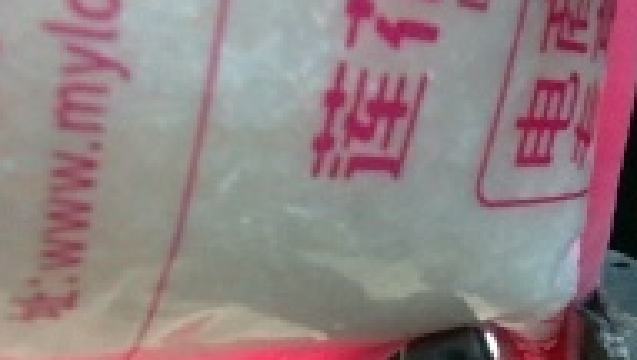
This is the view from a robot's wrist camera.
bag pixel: [171, 105]
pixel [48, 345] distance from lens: 6.9 cm.
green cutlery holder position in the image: Not in the image.
